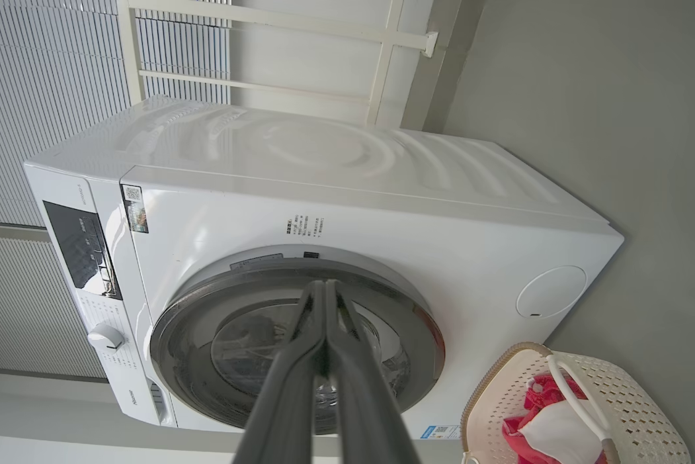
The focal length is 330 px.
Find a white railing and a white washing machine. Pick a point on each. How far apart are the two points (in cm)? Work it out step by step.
White railing: pixel (384, 35), depth ≈ 94.3 cm
White washing machine: pixel (217, 204), depth ≈ 38.2 cm
Gap across the image ≈ 64.3 cm
Depth gap = 94.3 - 38.2 = 56.1 cm
Straight-line distance = √(gap across the image² + depth gap²) = √(64.3² + 56.1²) = 85.3 cm
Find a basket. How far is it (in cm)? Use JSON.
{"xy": [646, 451], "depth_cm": 29.7}
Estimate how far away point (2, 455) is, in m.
1.582
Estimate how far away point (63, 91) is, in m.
1.103
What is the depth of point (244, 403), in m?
0.586
